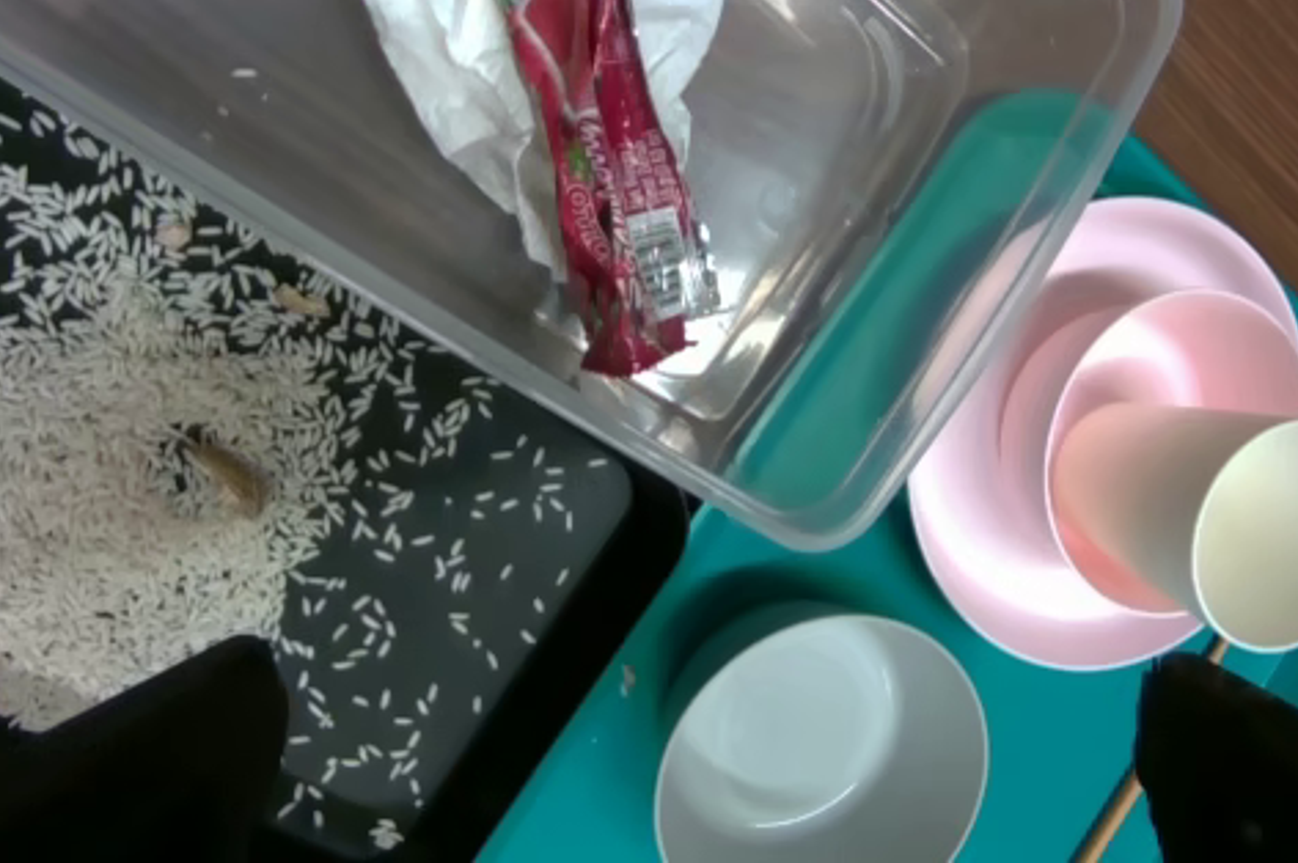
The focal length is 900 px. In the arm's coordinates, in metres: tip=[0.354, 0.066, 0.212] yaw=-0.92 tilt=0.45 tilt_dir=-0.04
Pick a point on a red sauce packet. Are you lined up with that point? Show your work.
Red sauce packet: at (636, 262)
Where the gripper would land: (526, 398)
Gap right in the image ≈ 0.031 m
Gap up in the image ≈ 0.046 m
Image right, in the arm's axes = (cos(yaw), sin(yaw)) = (cos(-0.92), sin(-0.92)) = (0.606, -0.796)
Image up, in the arm's axes = (-sin(yaw), cos(yaw)) = (0.796, 0.606)
Move = gap right × image right + gap up × image up = 0.031 × (0.606, -0.796) + 0.046 × (0.796, 0.606) = (0.055, 0.003) m
Target = tip + move = (0.354, 0.066) + (0.055, 0.003) = (0.409, 0.069) m
Distance to move = √(0.055² + 0.003²) = 0.055 m
Lined up (within 0.02 m)? 0.055 ≥ 0.02, so no
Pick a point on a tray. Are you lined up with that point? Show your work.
Tray: at (1057, 713)
Where the gripper would land: (526, 398)
Gap right in the image ≈ 0.220 m
Gap up in the image ≈ -0.144 m
Image right, in the arm's axes = (cos(yaw), sin(yaw)) = (cos(-0.92), sin(-0.92)) = (0.606, -0.796)
Image up, in the arm's axes = (-sin(yaw), cos(yaw)) = (0.796, 0.606)
Move = gap right × image right + gap up × image up = 0.220 × (0.606, -0.796) + (-0.144) × (0.796, 0.606) = (0.019, -0.262) m
Target = tip + move = (0.354, 0.066) + (0.019, -0.262) = (0.373, -0.196) m
Distance to move = √(0.019² + (-0.262)²) = 0.263 m
Lined up (within 0.02 m)? 0.263 ≥ 0.02, so no
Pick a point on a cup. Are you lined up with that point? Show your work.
Cup: at (1222, 496)
Where the gripper would land: (526, 398)
Gap right in the image ≈ 0.199 m
Gap up in the image ≈ -0.024 m
Image right, in the arm's axes = (cos(yaw), sin(yaw)) = (cos(-0.92), sin(-0.92)) = (0.606, -0.796)
Image up, in the arm's axes = (-sin(yaw), cos(yaw)) = (0.796, 0.606)
Move = gap right × image right + gap up × image up = 0.199 × (0.606, -0.796) + (-0.024) × (0.796, 0.606) = (0.101, -0.173) m
Target = tip + move = (0.354, 0.066) + (0.101, -0.173) = (0.455, -0.107) m
Distance to move = √(0.101² + (-0.173)²) = 0.200 m
Lined up (within 0.02 m)? 0.200 ≥ 0.02, so no
